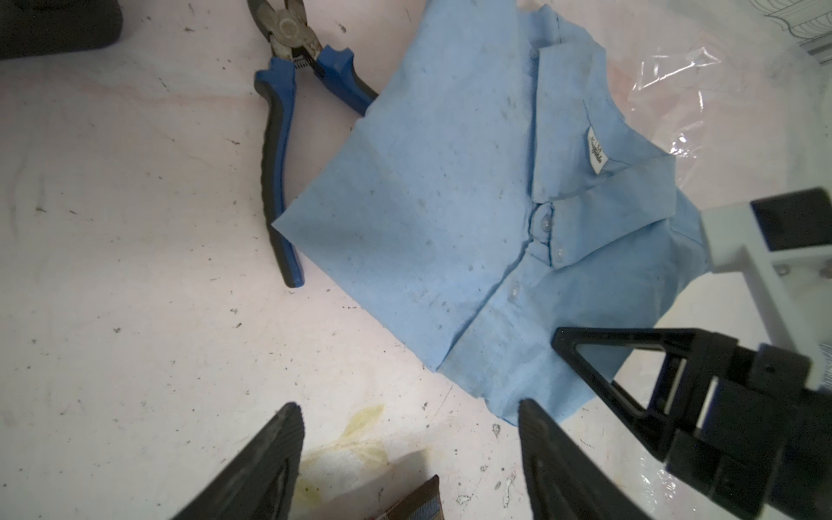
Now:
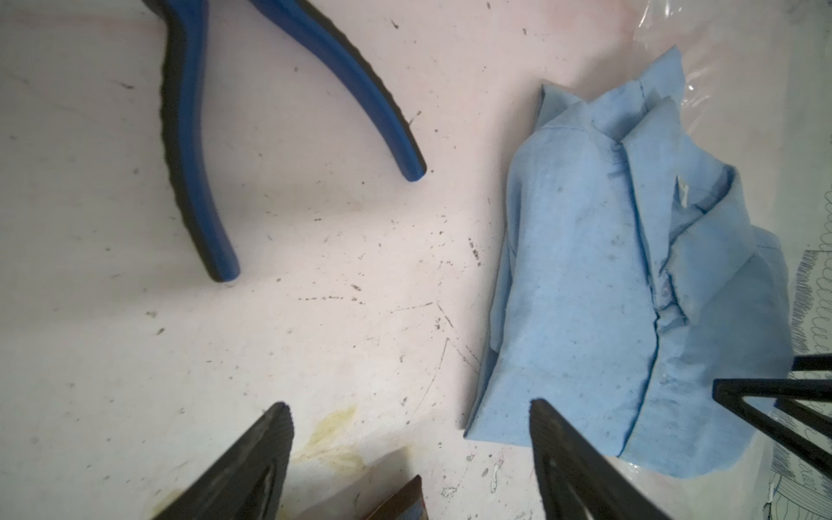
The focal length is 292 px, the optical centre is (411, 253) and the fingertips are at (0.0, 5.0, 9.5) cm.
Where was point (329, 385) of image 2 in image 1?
[363, 383]
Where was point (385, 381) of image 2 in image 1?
[408, 385]
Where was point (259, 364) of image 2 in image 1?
[308, 359]
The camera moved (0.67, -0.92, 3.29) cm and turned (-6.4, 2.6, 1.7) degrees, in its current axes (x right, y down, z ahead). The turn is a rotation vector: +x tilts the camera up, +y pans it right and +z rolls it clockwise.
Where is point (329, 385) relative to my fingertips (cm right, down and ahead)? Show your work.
Match in image 1: (363, 383)
Lens distortion: small
Without the rotation = (363, 383) rotated by (6.4, -2.6, -1.7) degrees = (355, 348)
Disparity in y = 348 − 385 = -37 px
Pixels from centre = 348 − 253 = 95 px
Depth = (focal length × move down − pixels from centre × move ahead) / disparity = (292 × (-0.92) − 95 × 3.29) / (-37) = (-268.64 − 312.55) / (-37) = -581.19 / (-37) = 15.7 cm
Right of the camera ≈ -4.4 cm
Down from the camera ≈ 6.6 cm
From the fingertips = (right, down, depth) − fingertips = (-4.4, 6.6, 15.7) − (0.0, 5.0, 9.5) = (-4.4, 1.6, 6.2) cm
Between the fingers? no
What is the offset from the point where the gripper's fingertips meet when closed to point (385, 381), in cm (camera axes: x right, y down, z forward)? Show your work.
Match in image 1: (408, 385)
Lens distortion: small
Without the rotation = (408, 385) rotated by (6.4, -2.6, -1.7) degrees = (398, 348)
Disparity in y = 348 − 381 = -33 px
Pixels from centre = 348 − 253 = 95 px
Depth = (focal length × move down − pixels from centre × move ahead) / disparity = (292 × (-0.92) − 95 × 3.29) / (-33) = (-268.64 − 312.55) / (-33) = -581.19 / (-33) = 17.6 cm
Right of the camera ≈ -1.6 cm
Down from the camera ≈ 7.2 cm
From the fingertips = (right, down, depth) − fingertips = (-1.6, 7.2, 17.6) − (0.0, 5.0, 9.5) = (-1.6, 2.2, 8.1) cm
Between the fingers? no
